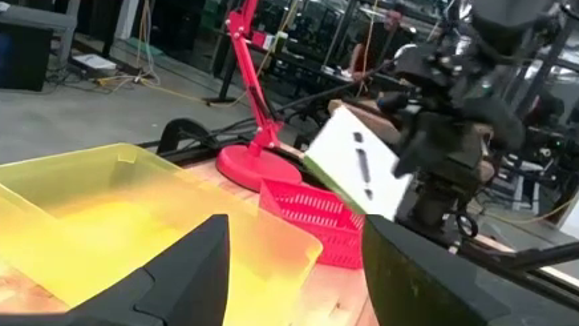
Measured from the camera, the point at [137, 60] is four hundred twenty-five centimetres away.
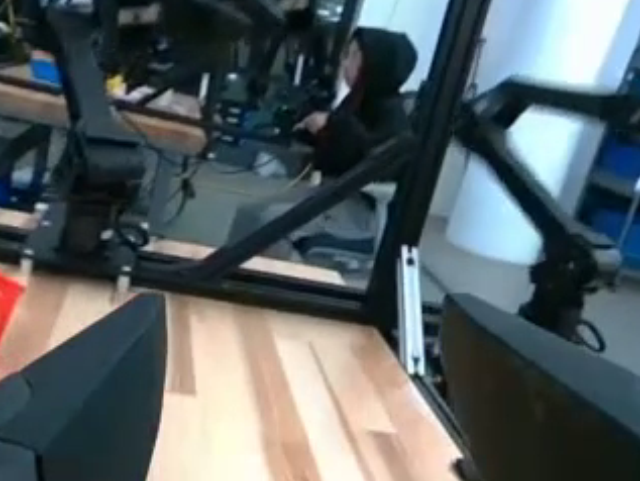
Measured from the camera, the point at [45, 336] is fifty-seven centimetres away.
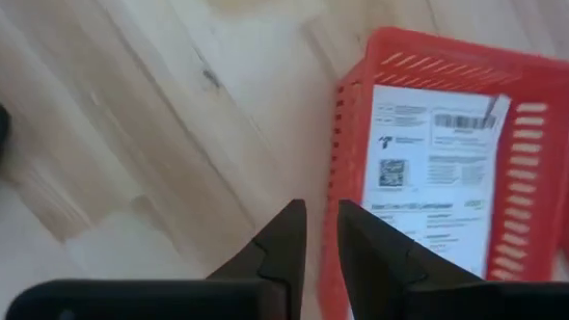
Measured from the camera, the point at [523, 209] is seventeen centimetres away.
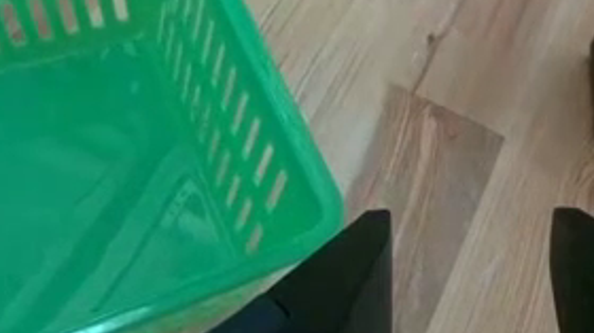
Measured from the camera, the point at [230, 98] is sixteen centimetres away.
